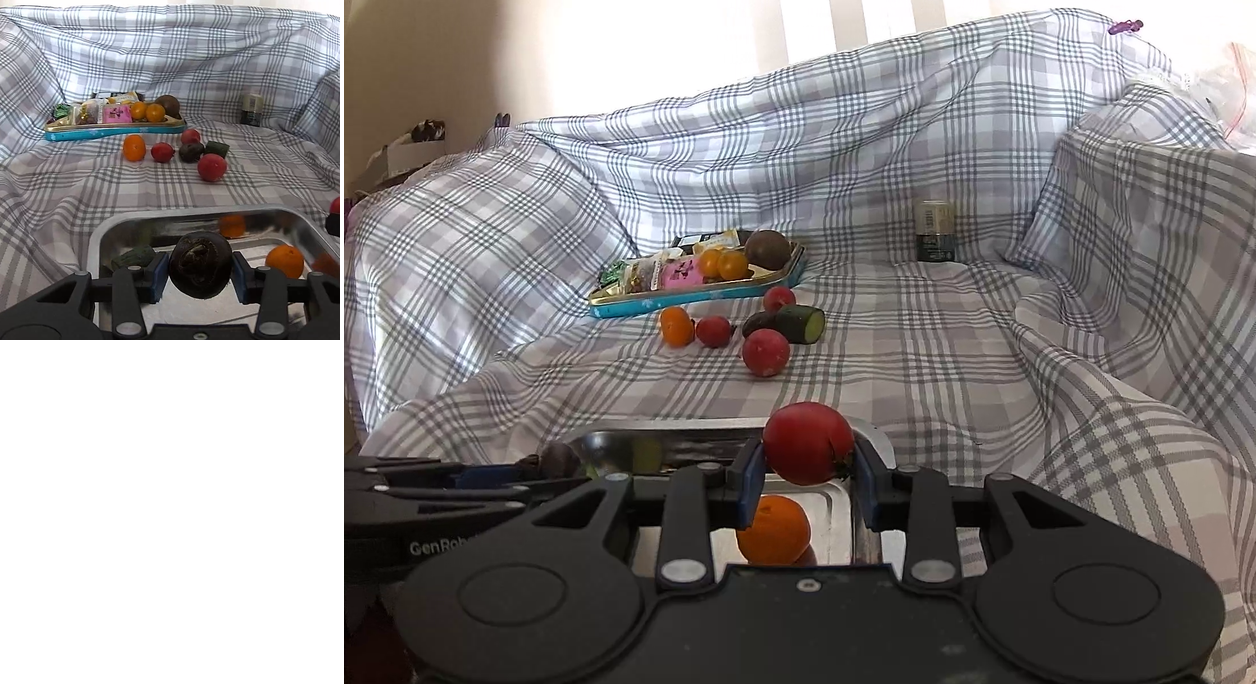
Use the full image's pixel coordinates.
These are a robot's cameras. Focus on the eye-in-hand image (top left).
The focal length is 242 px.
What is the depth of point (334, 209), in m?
0.183
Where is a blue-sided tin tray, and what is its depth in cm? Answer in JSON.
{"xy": [114, 132], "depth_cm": 43.2}
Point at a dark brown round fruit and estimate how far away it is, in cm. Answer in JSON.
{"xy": [200, 264], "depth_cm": 13.1}
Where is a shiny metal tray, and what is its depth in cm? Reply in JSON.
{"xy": [95, 245], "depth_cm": 20.7}
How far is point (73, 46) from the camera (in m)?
0.448
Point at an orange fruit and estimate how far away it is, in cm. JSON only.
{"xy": [134, 147], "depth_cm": 35.7}
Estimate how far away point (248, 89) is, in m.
0.607
